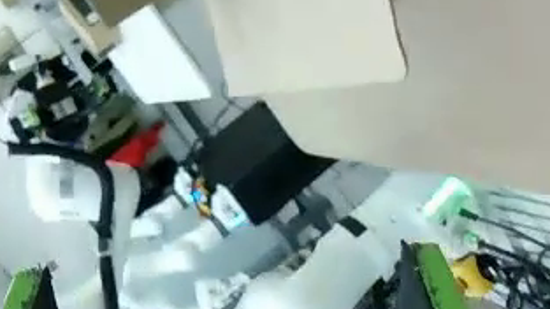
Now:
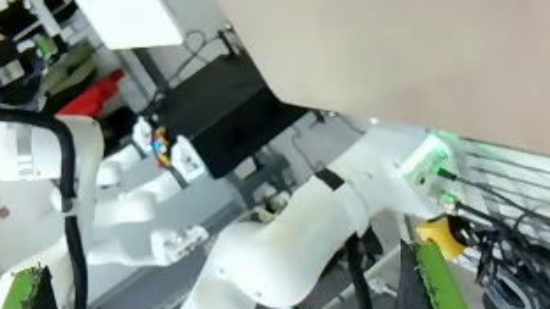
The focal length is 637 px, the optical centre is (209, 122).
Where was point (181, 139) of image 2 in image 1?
[221, 188]
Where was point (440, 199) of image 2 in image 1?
[463, 239]
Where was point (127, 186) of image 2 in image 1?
[170, 237]
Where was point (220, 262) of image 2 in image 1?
[248, 307]
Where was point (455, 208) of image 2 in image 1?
[479, 246]
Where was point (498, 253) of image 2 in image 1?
[524, 288]
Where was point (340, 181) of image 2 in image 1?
[362, 228]
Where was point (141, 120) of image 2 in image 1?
[181, 170]
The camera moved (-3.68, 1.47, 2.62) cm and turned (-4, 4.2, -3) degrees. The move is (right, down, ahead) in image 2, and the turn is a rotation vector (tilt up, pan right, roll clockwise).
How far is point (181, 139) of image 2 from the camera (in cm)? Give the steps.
Match in image 1: (221, 188)
Lens distortion: small
With the camera's turn undone = (221, 188) rotated by (4, -4.2, 3) degrees = (172, 143)
Parallax in x = 172 - 181 = -9 px, too small to triangulate
Depth ≈ 247.0 cm
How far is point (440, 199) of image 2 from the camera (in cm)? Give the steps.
Match in image 1: (463, 239)
Lens distortion: too large to triangulate
Depth ≈ 93.8 cm
